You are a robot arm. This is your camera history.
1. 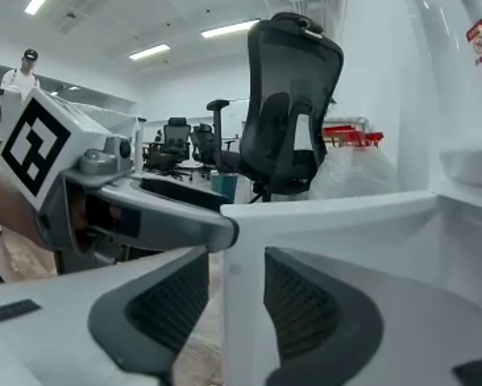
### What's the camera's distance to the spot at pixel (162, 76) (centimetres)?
499.8

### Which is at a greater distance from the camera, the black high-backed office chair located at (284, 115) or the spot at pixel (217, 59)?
spot at pixel (217, 59)

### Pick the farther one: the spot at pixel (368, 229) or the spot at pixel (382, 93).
spot at pixel (382, 93)

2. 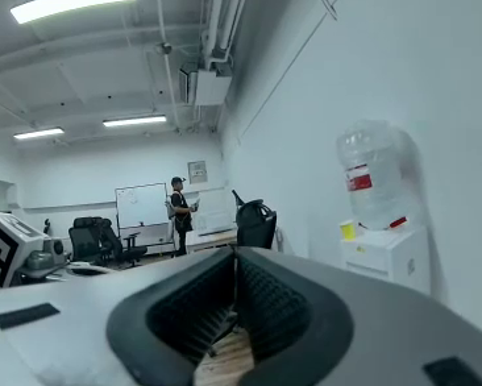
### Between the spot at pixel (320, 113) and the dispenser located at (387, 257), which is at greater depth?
spot at pixel (320, 113)

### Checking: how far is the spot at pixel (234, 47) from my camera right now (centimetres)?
234.8

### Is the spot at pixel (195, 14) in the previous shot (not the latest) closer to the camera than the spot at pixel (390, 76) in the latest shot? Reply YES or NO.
NO

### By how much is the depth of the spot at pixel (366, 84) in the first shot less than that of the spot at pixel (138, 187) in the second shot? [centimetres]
292.7

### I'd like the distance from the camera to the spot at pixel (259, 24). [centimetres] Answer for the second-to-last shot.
59.0

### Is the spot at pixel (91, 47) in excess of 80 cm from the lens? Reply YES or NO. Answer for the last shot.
YES

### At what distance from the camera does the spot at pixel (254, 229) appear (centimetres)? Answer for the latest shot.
131.5

